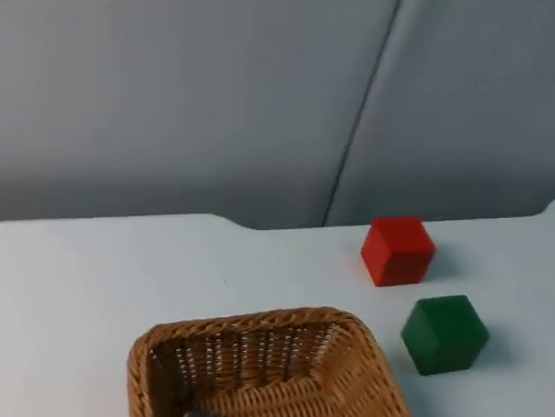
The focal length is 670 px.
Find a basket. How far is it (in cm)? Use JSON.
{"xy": [275, 404], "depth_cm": 55.7}
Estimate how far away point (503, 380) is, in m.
0.62
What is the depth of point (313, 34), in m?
0.64
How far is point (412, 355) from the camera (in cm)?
62.1
